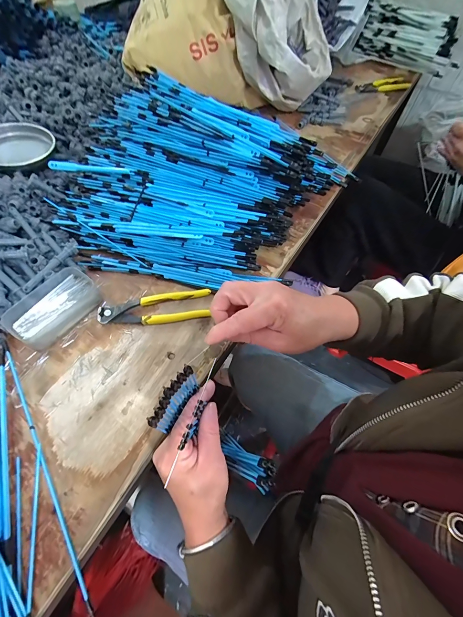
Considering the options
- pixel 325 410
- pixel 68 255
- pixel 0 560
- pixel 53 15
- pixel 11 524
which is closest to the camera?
pixel 0 560

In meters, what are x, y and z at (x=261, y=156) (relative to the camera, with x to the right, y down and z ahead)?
(0.046, -0.234, 0.418)

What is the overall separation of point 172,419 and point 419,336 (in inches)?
10.93

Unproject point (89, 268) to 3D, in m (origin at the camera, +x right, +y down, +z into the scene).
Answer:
(-0.234, -0.066, 0.446)

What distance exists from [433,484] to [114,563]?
569 mm

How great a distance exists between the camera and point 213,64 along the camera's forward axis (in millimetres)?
626

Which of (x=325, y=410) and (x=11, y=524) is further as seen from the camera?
(x=325, y=410)

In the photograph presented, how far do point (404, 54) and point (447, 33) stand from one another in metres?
0.107

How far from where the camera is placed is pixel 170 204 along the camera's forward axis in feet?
1.484

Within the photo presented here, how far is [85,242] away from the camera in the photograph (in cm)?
45.7

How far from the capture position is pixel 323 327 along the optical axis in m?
0.248

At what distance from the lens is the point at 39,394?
34.7cm

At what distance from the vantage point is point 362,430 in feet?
0.760

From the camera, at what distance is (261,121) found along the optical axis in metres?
0.464

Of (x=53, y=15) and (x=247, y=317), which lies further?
(x=53, y=15)

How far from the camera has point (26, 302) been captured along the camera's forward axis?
1.283ft

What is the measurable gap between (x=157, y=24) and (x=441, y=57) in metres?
0.846

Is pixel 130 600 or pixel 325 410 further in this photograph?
pixel 130 600

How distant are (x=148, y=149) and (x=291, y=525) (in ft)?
1.941

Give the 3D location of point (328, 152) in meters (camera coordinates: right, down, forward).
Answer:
(0.233, -0.377, 0.655)

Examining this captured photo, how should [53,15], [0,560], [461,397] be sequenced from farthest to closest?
1. [53,15]
2. [0,560]
3. [461,397]

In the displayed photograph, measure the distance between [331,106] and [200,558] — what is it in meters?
0.973

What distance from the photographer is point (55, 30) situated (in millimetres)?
782
